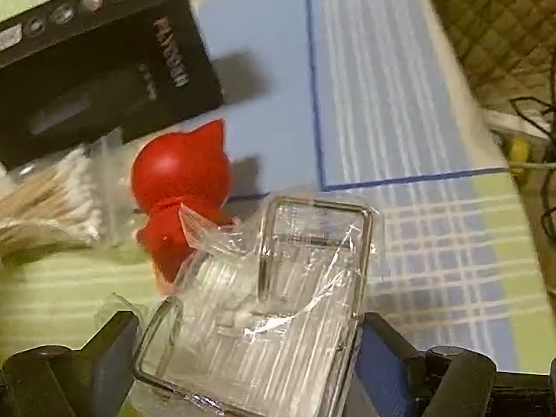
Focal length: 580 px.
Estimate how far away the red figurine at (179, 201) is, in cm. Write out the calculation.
Physical size ≈ 4.0 cm
Opposite edges: (139, 207), (228, 196)
Apparent size = √((228 - 139)² + (207 - 196)²) = 90 px
Distance from the camera = focal length · physical size / apparent size = 580 · 4.0 / 90 = 25.8 cm
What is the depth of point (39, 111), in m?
0.281
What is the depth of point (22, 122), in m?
0.281
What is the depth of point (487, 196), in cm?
25.7
